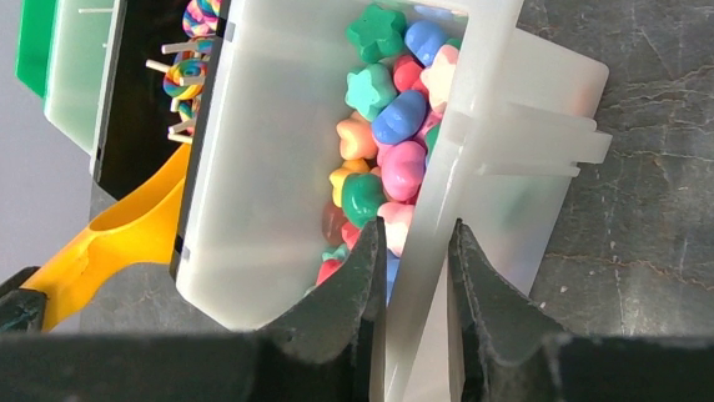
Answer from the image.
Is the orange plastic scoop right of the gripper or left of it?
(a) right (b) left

b

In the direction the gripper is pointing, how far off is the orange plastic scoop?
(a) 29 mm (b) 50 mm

b

